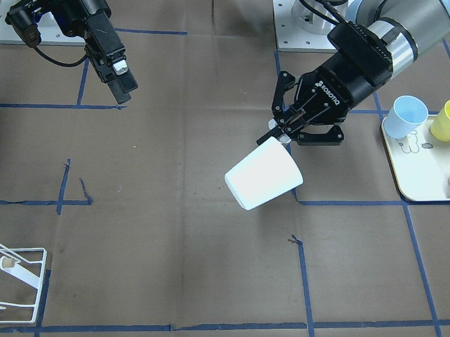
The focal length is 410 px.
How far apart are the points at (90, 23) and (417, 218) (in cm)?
75.3
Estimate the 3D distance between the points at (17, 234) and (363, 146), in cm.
76.8
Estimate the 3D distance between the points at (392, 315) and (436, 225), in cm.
22.2
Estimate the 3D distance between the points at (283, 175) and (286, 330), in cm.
37.0
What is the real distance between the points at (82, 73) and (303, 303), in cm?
72.9
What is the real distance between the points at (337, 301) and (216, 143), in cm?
40.8
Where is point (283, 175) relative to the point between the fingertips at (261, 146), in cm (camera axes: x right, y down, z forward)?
2.5, 3.7, -2.9
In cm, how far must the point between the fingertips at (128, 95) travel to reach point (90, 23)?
11.7
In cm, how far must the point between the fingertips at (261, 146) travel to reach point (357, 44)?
17.8
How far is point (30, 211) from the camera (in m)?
0.828
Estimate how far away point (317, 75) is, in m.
0.548
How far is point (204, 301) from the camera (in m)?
0.759
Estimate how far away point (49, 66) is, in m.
1.013
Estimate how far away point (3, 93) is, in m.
0.968
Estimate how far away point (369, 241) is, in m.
0.832
